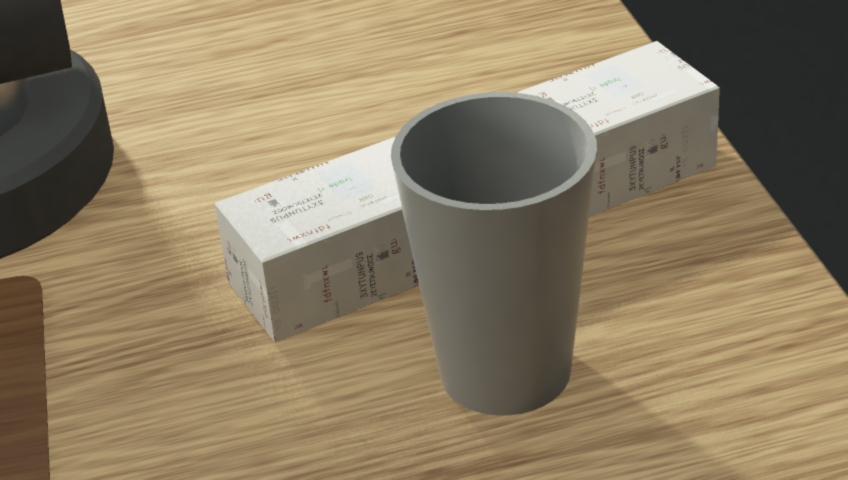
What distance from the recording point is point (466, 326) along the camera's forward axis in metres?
0.57

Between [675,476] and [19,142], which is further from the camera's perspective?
[19,142]

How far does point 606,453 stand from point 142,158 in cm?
25.8

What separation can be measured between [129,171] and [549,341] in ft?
0.75

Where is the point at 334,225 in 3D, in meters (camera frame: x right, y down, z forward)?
(-0.032, -0.005, 0.628)

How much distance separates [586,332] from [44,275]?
21.0 centimetres

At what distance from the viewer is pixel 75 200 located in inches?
27.56

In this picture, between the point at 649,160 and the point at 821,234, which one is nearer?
the point at 649,160

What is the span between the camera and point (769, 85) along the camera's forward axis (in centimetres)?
202.0

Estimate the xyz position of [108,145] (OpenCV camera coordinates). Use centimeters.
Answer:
(-12.9, -3.9, 72.4)

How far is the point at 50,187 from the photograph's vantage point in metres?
0.69

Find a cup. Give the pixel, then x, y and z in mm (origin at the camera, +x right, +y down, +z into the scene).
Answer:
(502, 252), at (24, 4, 548)

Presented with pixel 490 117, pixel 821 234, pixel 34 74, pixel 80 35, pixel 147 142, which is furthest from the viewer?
pixel 821 234

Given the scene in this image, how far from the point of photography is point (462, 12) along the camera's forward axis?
2.674 feet

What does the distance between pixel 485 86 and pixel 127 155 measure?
0.510 feet

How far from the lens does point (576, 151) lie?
57.4 centimetres

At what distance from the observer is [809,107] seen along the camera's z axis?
1.98 metres

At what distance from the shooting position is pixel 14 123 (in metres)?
0.70
